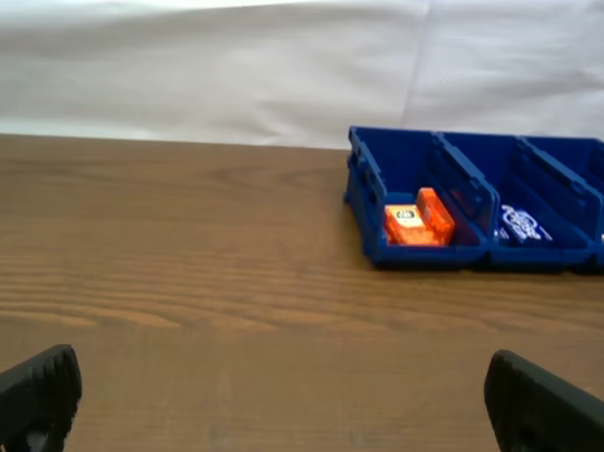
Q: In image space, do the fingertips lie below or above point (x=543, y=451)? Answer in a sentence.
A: In the image, the fingertips are above point (x=543, y=451).
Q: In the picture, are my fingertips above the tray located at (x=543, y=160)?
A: No.
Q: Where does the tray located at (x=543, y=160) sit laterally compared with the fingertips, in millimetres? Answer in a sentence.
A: The lateral move that lines the hand up with the tray located at (x=543, y=160) is 251 mm to the right.
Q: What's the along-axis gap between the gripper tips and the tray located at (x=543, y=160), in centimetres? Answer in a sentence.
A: Projected onto the approach axis, the distance from the fingertips to the tray located at (x=543, y=160) comes to 35.2 cm.
